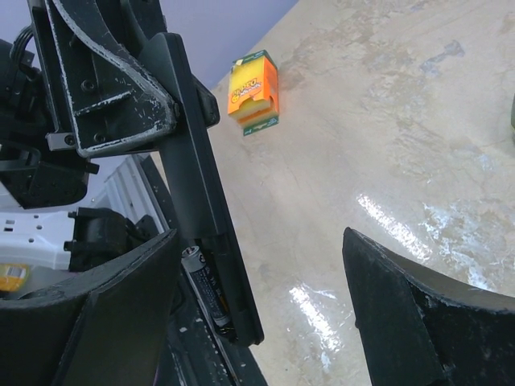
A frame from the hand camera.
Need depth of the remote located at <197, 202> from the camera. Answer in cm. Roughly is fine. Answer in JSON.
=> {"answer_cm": 15}
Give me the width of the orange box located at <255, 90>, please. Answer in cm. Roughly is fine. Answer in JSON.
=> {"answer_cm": 8}
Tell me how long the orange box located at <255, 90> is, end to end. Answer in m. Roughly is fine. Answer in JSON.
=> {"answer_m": 0.14}
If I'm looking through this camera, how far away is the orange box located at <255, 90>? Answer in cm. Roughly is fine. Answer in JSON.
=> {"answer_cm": 51}
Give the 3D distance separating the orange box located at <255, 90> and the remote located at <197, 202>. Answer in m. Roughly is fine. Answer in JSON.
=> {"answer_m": 0.40}
